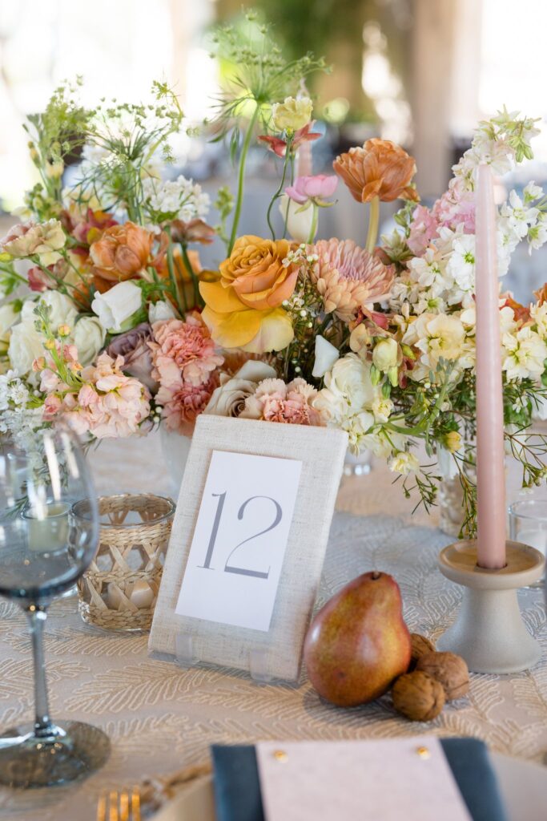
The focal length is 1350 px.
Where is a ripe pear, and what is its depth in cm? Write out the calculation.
Pixel: (358, 642)
Edge pixels: (335, 703), (384, 573)
Span in pixels = sqrt((384 - 335)^2 + (703 - 573)^2) = 139 px
Physical span: about 8.1 cm
Distance = focal length * physical span / span in pixels = 1350 * 8.1 / 139 = 78.7 cm
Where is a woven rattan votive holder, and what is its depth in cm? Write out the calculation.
Pixel: (126, 560)
Edge pixels: (111, 628), (139, 493)
Span in pixels = sqrt((139 - 111)^2 + (628 - 493)^2) = 138 px
Physical span: about 9.3 cm
Distance = focal length * physical span / span in pixels = 1350 * 9.3 / 138 = 91.0 cm
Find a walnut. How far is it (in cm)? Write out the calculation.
Pixel: (418, 696)
Edge pixels: (394, 684), (442, 708)
Span in pixels = sqrt((442 - 394)^2 + (708 - 684)^2) = 54 px
Physical span: about 3.1 cm
Distance = focal length * physical span / span in pixels = 1350 * 3.1 / 54 = 77.5 cm
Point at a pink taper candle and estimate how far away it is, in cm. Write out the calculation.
Pixel: (488, 385)
Edge pixels: (484, 165), (491, 566)
Span in pixels = sqrt((491 - 484)^2 + (566 - 165)^2) = 401 px
Physical span: about 24.5 cm
Distance = focal length * physical span / span in pixels = 1350 * 24.5 / 401 = 82.5 cm
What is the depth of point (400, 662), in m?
0.790
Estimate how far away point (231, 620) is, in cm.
85.7
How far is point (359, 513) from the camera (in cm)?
114.5
